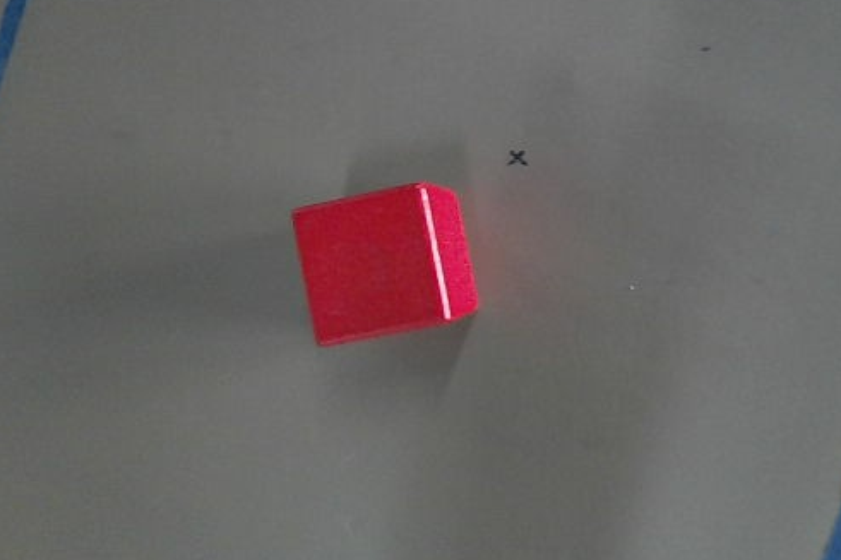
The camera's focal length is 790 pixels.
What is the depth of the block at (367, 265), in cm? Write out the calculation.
Real span ≈ 6.2 cm
Opposite edges: (303, 278), (466, 246)
Span in pixels = √((466 - 303)² + (278 - 246)²) = 166 px
Depth = focal length × real span / span in pixels = 790 × 6.2 / 166 = 29.5 cm
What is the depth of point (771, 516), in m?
0.299
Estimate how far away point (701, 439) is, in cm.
30.3
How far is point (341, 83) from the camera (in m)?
0.326
